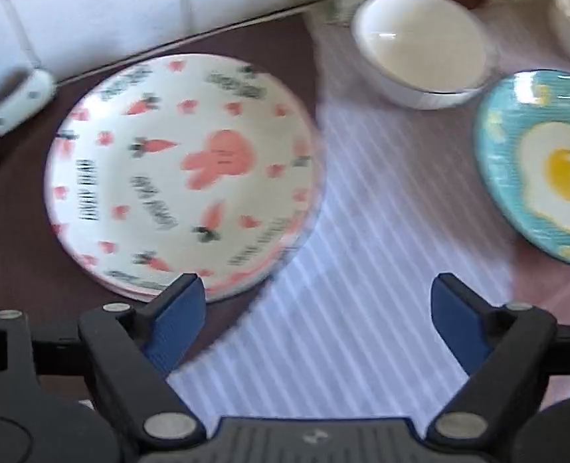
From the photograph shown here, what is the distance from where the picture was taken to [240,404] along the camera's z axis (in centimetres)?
32.8

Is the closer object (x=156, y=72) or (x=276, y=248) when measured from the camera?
(x=276, y=248)

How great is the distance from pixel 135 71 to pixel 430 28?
261 mm

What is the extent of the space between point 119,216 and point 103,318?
271 mm

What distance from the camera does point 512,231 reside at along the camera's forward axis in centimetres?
37.3

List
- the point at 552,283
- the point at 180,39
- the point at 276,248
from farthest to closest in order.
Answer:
the point at 180,39 > the point at 552,283 > the point at 276,248

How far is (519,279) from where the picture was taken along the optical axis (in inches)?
14.11

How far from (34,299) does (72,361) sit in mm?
298

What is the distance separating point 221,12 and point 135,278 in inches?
10.70

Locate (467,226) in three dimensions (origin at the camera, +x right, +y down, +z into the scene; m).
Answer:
(0.145, -0.002, 0.374)

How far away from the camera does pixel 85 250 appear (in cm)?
32.0

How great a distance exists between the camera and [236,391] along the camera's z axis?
0.33m

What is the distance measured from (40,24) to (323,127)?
264 mm

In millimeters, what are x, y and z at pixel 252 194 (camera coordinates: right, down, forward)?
(-24, -27, 361)

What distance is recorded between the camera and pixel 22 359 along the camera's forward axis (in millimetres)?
76

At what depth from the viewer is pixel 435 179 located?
15.30 inches

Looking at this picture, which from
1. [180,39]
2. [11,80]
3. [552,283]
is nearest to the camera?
[552,283]

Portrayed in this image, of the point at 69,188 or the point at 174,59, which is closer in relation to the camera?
the point at 69,188

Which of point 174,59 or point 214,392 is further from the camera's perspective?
point 174,59

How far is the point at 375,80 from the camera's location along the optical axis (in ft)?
1.23

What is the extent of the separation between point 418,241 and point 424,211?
0.085 feet

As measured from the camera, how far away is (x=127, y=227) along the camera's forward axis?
1.139ft

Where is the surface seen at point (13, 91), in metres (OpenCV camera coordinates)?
(-0.247, -0.119, 0.382)
